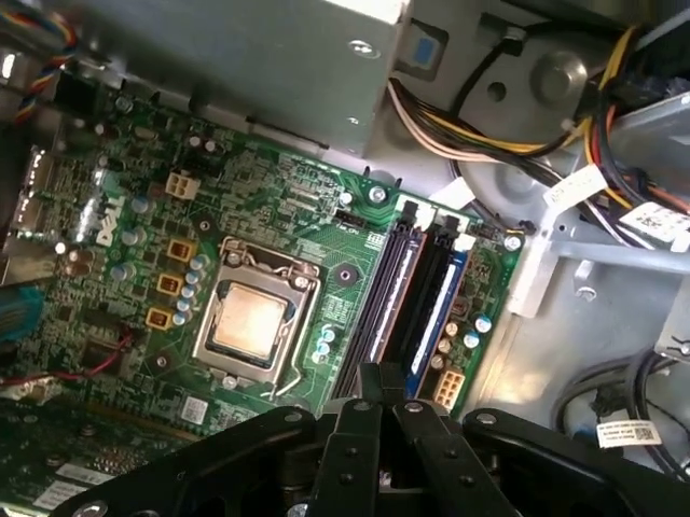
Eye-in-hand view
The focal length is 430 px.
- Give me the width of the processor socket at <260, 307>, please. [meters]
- It's about 0.050 m across.
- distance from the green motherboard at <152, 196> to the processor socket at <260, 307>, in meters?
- 0.076 m
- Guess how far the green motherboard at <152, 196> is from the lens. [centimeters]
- The depth is 20.9 cm.
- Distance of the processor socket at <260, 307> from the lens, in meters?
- Maybe 0.214 m.
